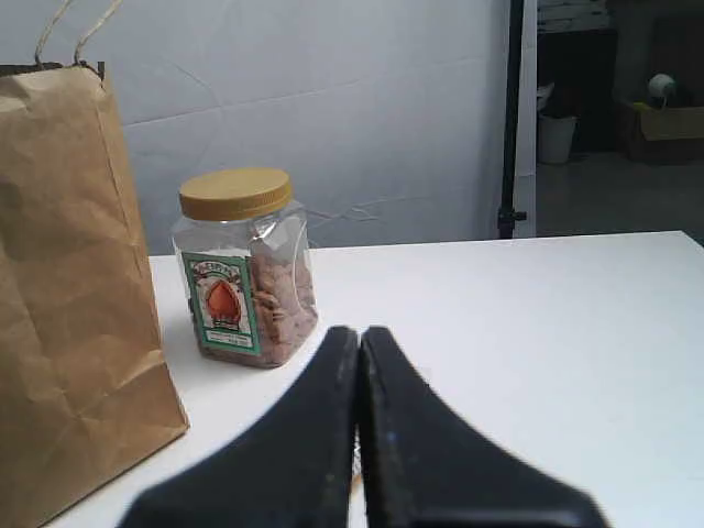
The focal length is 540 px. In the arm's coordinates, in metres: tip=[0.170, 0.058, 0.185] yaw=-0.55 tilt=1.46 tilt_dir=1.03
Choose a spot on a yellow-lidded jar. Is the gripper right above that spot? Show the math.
Yellow-lidded jar: pixel (243, 268)
Going straight down, the gripper lands: below the picture
Error right in the picture ~ -0.102 m
Error up in the picture ~ 0.315 m
Picture right, in the arm's axes = (cos(yaw), sin(yaw)) = (cos(-0.55), sin(-0.55)) = (0.853, -0.523)
Picture up, in the arm's axes = (-sin(yaw), cos(yaw)) = (0.523, 0.853)
Move = error right * picture right + error up * picture up = -0.102 * (0.853, -0.523) + 0.315 * (0.523, 0.853) = (0.078, 0.322) m
Target = tip + move = (0.170, 0.058) + (0.078, 0.322) = (0.248, 0.380) m
Length of the move = sqrt(0.078**2 + 0.322**2) = 0.331 m
Lined up (within 0.02 m)? 0.331 >= 0.02, so no
